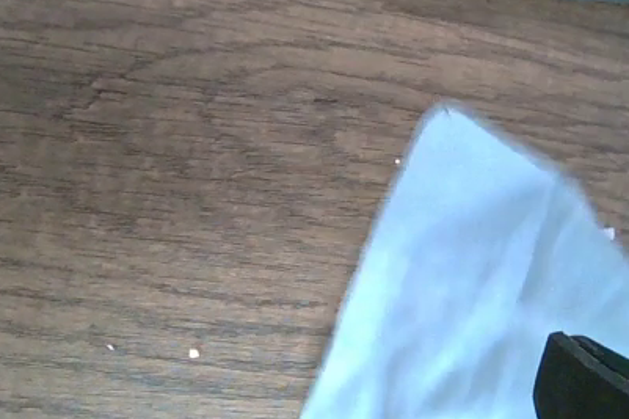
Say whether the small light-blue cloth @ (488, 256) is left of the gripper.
No.

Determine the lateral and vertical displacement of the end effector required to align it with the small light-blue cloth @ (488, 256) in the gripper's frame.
Right: 8.3 cm and down: 5.4 cm.

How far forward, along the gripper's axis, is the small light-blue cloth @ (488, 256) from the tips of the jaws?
Around 11.0 cm.

